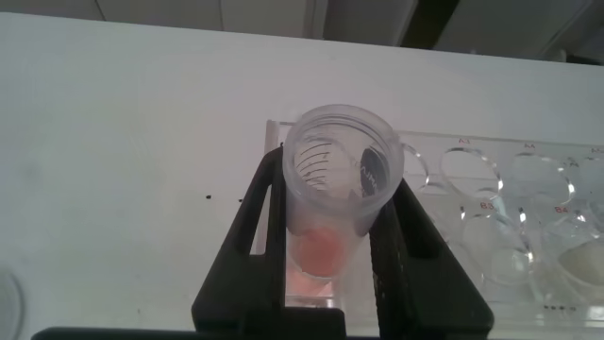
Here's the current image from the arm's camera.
Query: Need depth of point x=183, y=44 from the camera. Answer in a sentence.
Result: The depth at point x=183, y=44 is 10 inches.
Query: Need depth of point x=106, y=33 from the camera. Answer in a sentence.
Result: Seen from the camera, point x=106, y=33 lies at a depth of 10 inches.
Query: hey which is further back, point x=444, y=293 or point x=166, y=162
Answer in a sentence.
Result: Seen from the camera, of point x=444, y=293 and point x=166, y=162 the further one is point x=166, y=162.
Query: What is the distance between point x=444, y=293 and point x=157, y=95, measured point to point? Answer in a sentence.
Result: distance from point x=444, y=293 to point x=157, y=95 is roughly 9 inches
Query: Report the depth value at point x=81, y=128. Answer in a sentence.
Result: The picture puts point x=81, y=128 at a depth of 8 inches.
Query: Does point x=157, y=95 sit beyond the 5 inches mark from the camera? Yes or no?
Result: yes
Query: Find the depth of point x=113, y=121. Answer in a sentence.
Result: Relative to the camera, point x=113, y=121 sits at a depth of 8 inches.
